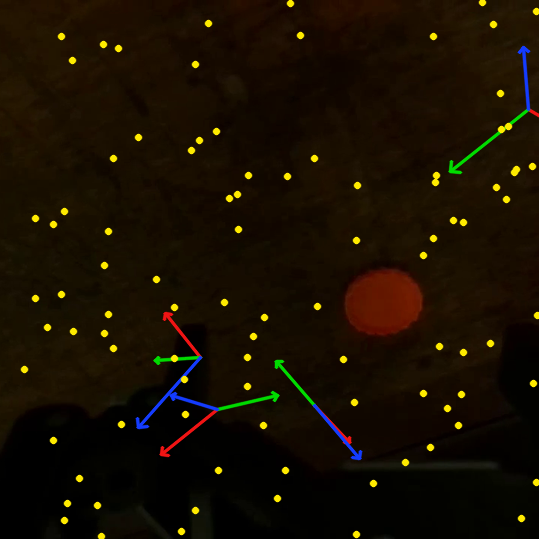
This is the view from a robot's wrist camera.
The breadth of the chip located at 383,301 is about 0.032 metres.
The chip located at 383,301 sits 0.225 metres from the camera.
